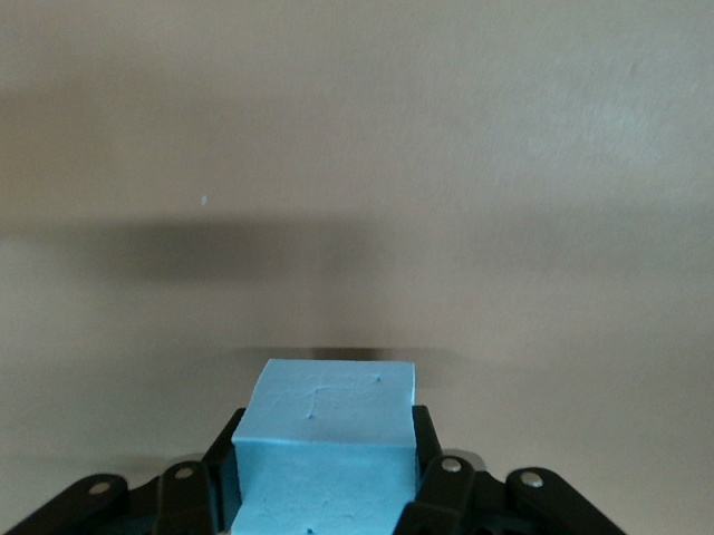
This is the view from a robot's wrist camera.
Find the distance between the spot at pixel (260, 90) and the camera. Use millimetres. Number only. 191
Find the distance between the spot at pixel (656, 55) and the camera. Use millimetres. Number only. 176
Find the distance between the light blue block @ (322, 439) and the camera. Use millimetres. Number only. 126
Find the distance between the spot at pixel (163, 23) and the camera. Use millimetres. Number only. 188
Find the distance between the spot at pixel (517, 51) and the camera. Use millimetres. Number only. 180
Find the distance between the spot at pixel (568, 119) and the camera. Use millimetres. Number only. 183
